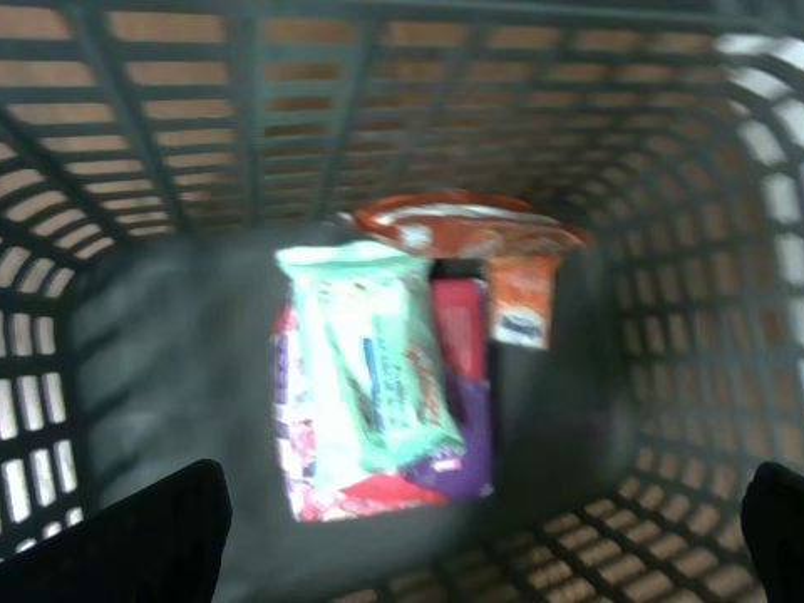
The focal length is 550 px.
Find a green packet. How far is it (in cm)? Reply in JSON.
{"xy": [371, 377], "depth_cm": 29.0}
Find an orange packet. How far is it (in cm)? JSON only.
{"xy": [471, 221], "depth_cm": 34.8}
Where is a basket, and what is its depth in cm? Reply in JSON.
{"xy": [781, 252], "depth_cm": 29.8}
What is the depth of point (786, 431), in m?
0.317
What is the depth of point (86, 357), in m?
0.300
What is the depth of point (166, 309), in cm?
31.8
